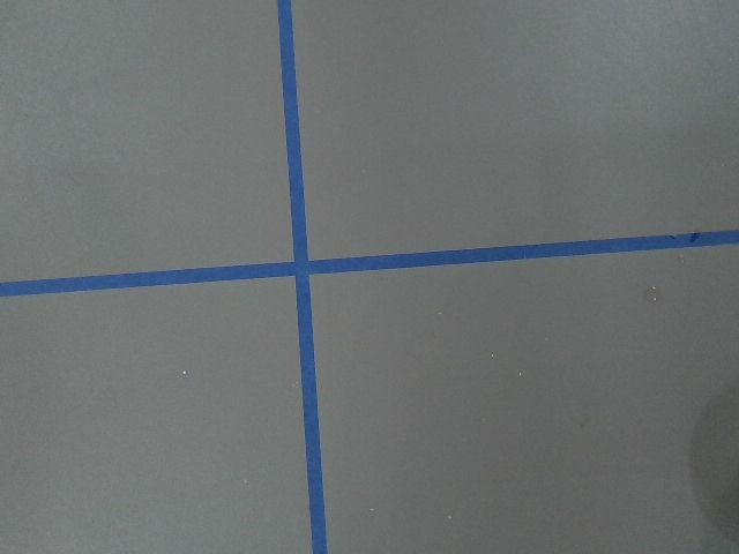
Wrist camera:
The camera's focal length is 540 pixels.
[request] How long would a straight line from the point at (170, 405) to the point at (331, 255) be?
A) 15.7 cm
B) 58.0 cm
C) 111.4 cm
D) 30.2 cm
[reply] A
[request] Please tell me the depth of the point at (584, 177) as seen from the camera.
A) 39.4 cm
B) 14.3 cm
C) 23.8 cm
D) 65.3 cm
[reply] A
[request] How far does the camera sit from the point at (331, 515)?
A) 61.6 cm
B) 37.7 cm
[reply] B
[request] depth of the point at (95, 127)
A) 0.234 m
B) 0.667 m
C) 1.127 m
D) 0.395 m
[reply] D
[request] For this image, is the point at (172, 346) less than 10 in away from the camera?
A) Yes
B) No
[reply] B
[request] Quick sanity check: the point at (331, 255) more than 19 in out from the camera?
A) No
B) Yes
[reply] A
